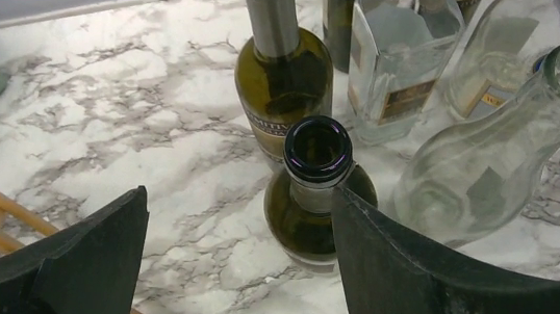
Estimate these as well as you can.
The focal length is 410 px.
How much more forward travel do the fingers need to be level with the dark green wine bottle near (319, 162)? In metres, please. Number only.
0.021

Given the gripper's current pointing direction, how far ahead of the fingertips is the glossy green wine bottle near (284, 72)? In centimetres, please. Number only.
13.3

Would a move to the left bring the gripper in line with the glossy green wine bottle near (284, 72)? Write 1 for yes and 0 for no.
0

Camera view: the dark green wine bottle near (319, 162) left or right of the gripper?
right

